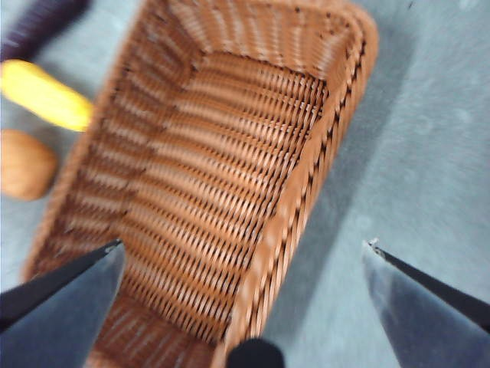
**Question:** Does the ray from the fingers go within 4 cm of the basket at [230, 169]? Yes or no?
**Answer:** yes

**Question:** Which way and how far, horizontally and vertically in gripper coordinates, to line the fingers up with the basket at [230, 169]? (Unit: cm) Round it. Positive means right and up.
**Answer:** (-2, -2)

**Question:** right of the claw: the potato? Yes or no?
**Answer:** no

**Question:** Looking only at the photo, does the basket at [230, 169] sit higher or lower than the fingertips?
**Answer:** higher

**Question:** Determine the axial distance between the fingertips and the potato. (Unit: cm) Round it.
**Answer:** 18

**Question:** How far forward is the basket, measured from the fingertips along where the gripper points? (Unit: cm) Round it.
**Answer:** 15

